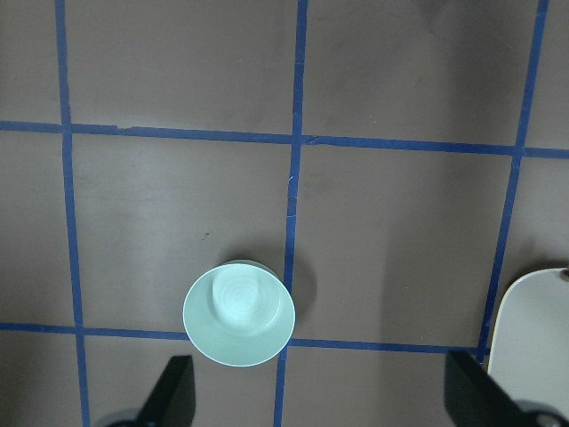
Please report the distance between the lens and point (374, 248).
It's 18.7 inches away.
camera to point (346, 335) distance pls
19.8 inches, roughly.
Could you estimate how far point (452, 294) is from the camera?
Its depth is about 19.2 inches.
